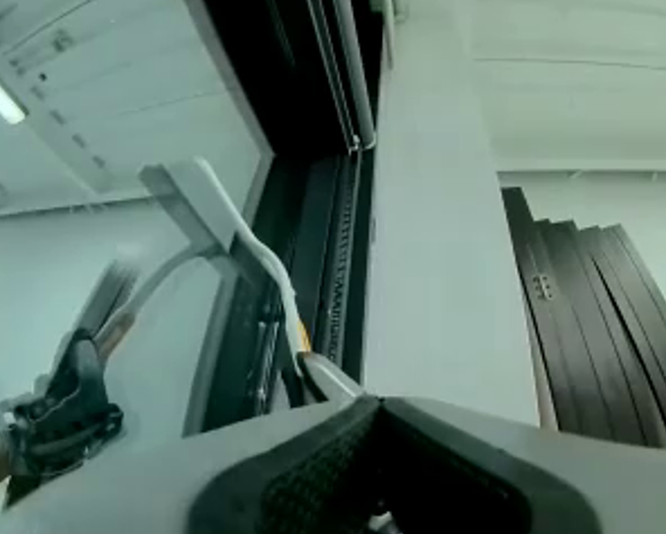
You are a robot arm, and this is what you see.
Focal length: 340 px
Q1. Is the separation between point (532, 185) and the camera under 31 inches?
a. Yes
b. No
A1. b

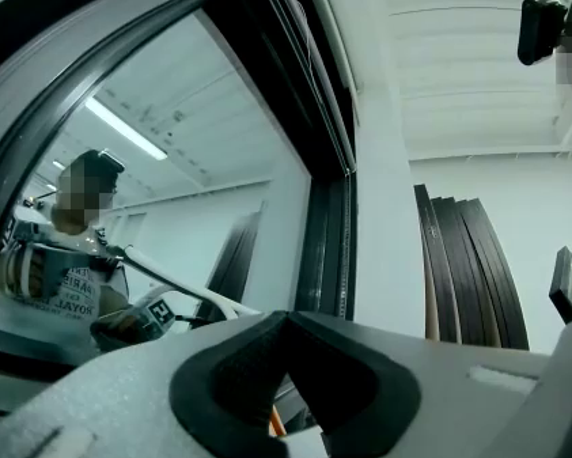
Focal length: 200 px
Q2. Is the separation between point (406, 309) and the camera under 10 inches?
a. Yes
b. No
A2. b

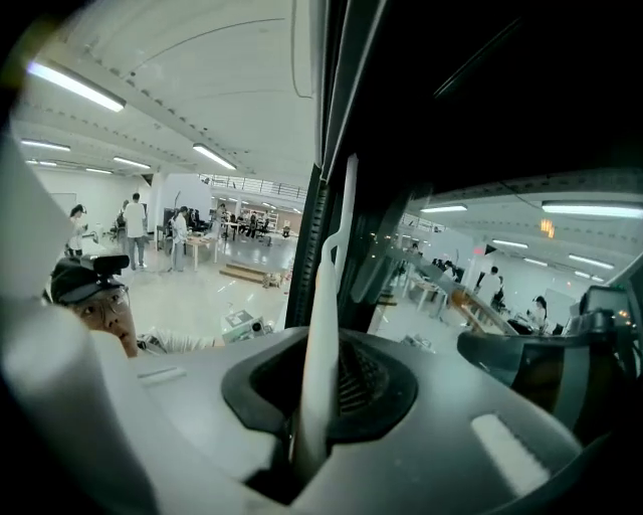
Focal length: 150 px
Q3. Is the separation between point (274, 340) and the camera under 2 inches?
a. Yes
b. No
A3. b

